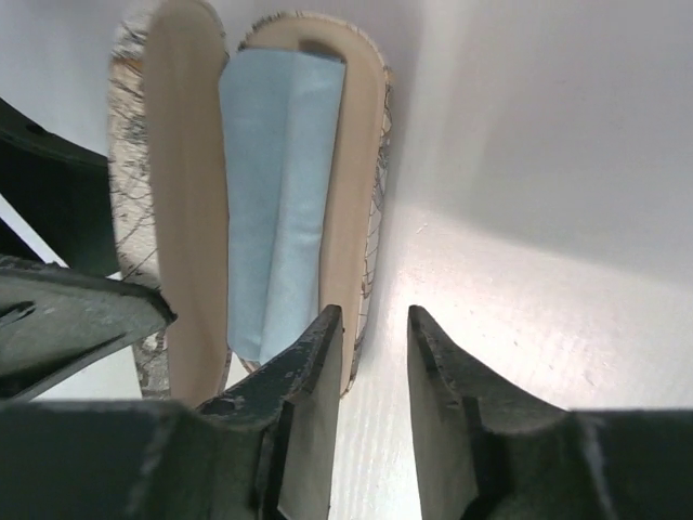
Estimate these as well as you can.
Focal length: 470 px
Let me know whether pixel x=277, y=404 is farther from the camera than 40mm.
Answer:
yes
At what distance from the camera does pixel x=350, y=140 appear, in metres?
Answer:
It's roughly 0.165m from the lens.
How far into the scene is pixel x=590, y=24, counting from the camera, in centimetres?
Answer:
Pixel x=590, y=24 sits about 13.4cm away.
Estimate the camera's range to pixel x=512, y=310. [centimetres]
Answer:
I'd say 17.3cm.
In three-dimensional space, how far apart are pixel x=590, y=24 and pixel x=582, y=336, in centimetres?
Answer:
Around 10.4cm.
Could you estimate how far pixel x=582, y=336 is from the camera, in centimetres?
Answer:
Its depth is about 16.3cm.
